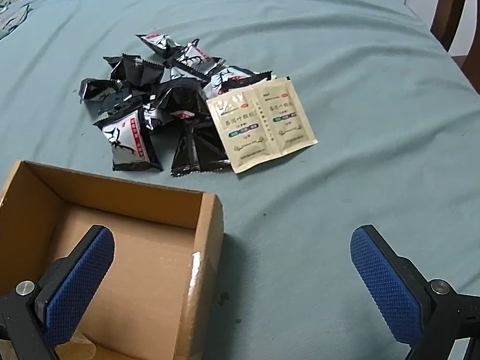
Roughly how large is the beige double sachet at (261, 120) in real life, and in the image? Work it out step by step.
True size ≈ 7.8 cm
Edges: (248, 85), (276, 158)
Apparent size = √((276 − 248)² + (158 − 85)²) = 78 px
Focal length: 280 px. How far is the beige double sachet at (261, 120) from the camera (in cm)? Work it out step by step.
Distance = focal length × true size ÷ apparent size = 280 × 7.8 ÷ 78 = 28.0 cm
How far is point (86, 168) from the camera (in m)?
0.275
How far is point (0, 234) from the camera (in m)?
0.162
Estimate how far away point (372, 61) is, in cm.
36.1
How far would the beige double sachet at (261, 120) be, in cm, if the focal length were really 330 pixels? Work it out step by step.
Distance = focal length × true size ÷ apparent size = 330 × 7.8 ÷ 78 = 33.0 cm
